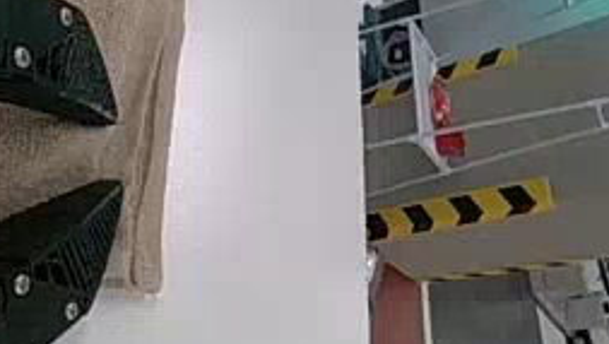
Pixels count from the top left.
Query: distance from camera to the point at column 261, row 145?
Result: 30cm.
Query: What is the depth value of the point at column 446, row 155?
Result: 194cm.
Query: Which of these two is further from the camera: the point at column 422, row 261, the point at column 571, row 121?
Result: The point at column 422, row 261.
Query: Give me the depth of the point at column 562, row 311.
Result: 698cm.
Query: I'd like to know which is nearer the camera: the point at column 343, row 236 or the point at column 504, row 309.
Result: The point at column 343, row 236.
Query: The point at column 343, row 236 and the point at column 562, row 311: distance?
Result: 765cm.
